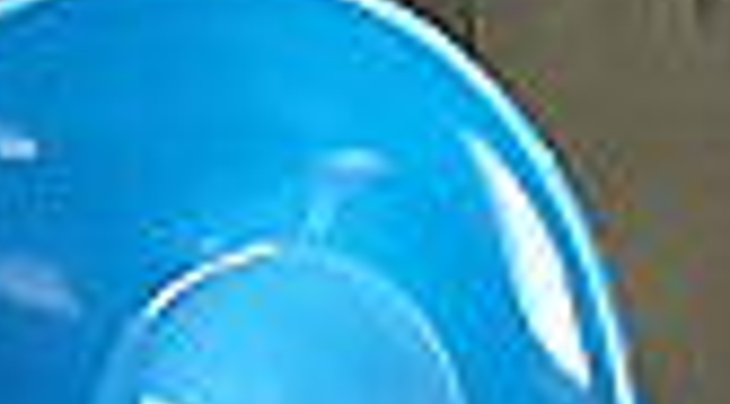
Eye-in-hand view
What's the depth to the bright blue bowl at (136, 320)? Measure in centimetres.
19.6 centimetres

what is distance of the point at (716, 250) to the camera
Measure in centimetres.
36.7 centimetres

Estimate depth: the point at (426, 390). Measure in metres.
0.170 metres

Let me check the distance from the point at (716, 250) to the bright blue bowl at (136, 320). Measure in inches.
11.1 inches

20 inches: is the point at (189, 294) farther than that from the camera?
nope

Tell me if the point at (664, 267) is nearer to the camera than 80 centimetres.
yep

